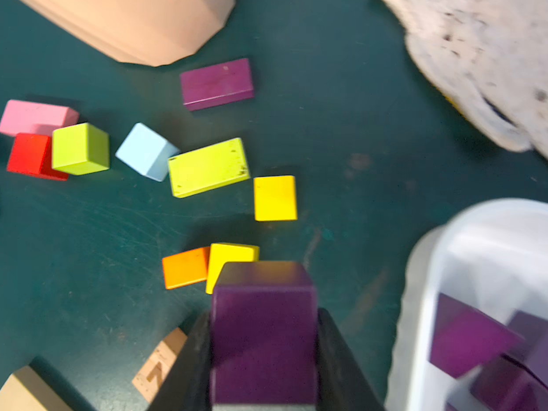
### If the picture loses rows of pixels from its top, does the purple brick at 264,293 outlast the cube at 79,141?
yes

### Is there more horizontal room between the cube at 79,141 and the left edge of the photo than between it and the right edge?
no

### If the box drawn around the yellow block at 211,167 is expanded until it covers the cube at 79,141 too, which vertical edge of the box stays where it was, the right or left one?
right

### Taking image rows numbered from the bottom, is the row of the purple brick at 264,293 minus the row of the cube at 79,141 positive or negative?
negative

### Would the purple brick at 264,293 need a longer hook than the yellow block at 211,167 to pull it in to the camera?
no

